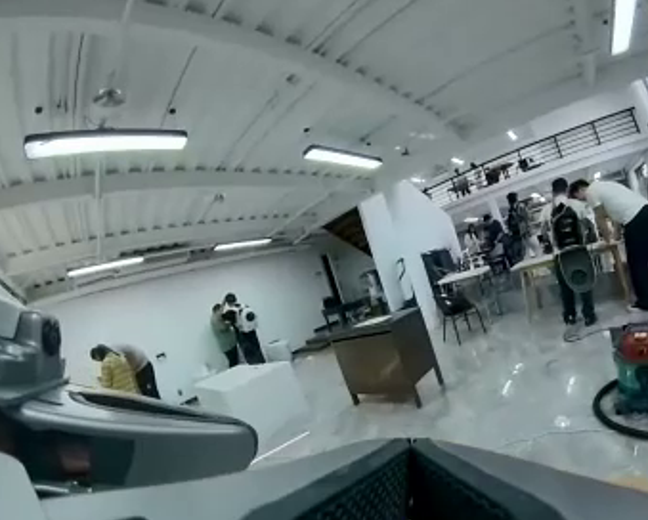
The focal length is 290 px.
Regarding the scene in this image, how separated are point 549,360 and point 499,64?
2969mm

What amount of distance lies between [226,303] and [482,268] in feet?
15.286

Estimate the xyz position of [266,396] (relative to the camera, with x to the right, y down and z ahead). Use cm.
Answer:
(-63.8, 136.2, 283.4)

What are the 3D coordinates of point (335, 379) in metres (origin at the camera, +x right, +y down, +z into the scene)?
(0.099, 1.575, 3.677)

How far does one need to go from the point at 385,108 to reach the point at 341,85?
907 millimetres

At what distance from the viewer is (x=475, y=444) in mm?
1281

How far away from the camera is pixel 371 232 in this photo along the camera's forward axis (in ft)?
17.563

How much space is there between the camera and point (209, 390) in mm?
3057

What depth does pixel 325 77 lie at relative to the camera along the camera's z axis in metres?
2.145

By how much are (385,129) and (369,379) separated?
292.5 cm

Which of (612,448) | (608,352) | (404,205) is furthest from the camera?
(404,205)

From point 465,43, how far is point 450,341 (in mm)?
3337

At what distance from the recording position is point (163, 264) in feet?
17.480

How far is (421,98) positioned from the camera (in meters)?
2.904

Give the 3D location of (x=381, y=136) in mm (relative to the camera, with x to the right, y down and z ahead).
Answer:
(676, -1616, 3626)

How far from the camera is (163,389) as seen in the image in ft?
16.313

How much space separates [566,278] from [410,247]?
2.850m

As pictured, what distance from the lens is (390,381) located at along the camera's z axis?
218.2cm

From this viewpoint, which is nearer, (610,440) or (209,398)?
(610,440)

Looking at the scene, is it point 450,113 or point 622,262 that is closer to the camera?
point 622,262

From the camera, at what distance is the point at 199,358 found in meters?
5.485

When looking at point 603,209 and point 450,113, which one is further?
point 450,113

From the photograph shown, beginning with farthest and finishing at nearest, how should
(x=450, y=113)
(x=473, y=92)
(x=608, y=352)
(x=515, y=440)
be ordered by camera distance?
(x=450, y=113)
(x=473, y=92)
(x=608, y=352)
(x=515, y=440)
